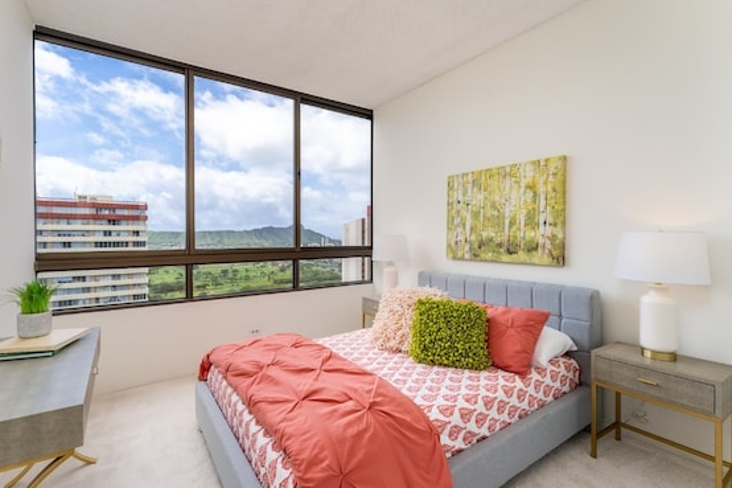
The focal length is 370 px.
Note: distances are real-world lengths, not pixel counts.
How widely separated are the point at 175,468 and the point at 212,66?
3182 mm

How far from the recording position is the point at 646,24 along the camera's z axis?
2.26m

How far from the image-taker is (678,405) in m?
1.86

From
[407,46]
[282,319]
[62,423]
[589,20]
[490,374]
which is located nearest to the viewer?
[62,423]

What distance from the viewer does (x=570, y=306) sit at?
2521 mm

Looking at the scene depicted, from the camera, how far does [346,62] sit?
3303mm

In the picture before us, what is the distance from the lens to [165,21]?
2.64 m

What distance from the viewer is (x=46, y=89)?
280 centimetres

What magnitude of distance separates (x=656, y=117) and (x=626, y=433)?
6.54 ft

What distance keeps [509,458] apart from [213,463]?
1593mm

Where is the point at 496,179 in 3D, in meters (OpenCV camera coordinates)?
(1.09, -0.54, 3.07)

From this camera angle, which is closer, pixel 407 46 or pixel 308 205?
pixel 407 46

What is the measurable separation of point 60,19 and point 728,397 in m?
4.68

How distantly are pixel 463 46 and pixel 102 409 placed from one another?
13.1 ft

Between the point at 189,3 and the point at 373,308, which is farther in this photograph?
the point at 373,308

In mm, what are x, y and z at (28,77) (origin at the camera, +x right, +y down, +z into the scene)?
(-2424, -1195, 2584)

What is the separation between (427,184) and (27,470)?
3.52 meters

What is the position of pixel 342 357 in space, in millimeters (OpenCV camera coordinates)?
(-143, 697, 2255)

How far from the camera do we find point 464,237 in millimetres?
3353

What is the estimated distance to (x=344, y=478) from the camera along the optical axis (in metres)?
1.22

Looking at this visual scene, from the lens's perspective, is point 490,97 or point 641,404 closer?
point 641,404

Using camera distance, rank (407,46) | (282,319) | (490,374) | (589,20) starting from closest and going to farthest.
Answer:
(490,374)
(589,20)
(407,46)
(282,319)

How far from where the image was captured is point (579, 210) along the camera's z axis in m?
2.61
